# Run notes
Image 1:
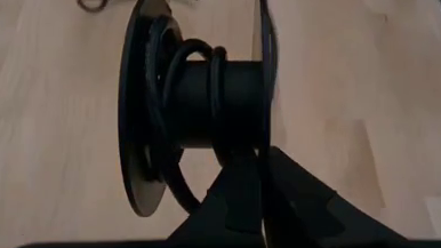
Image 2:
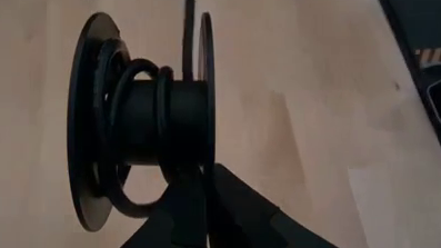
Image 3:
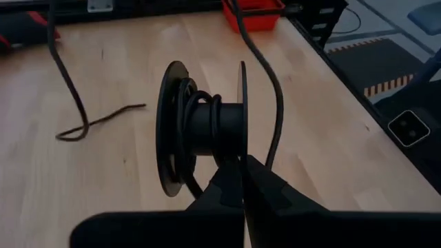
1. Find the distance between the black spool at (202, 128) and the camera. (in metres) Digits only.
0.109
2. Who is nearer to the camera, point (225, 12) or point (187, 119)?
point (187, 119)
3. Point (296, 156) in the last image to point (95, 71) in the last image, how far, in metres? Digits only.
0.361
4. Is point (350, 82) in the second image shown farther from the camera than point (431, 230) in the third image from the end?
Yep.
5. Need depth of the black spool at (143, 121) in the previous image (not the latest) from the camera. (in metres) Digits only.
0.109
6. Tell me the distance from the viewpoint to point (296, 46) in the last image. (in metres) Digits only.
0.471
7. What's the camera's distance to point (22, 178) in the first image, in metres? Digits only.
0.290
